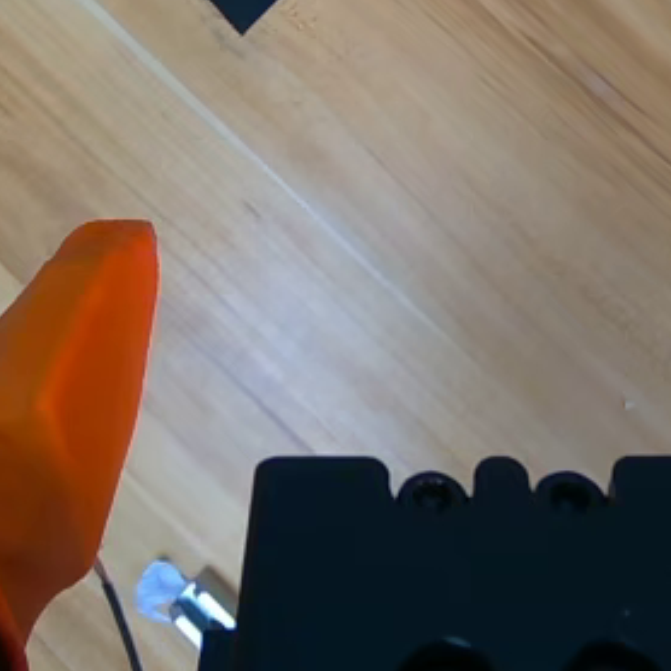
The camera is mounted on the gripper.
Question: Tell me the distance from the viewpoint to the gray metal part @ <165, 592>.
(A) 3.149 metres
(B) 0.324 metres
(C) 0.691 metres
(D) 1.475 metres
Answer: B

